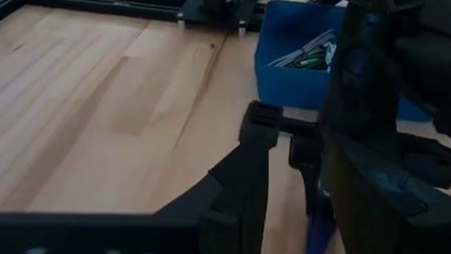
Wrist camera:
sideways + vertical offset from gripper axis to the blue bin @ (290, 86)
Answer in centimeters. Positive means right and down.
(1.7, 9.1)
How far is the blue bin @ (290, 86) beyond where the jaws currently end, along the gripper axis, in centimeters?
31.9
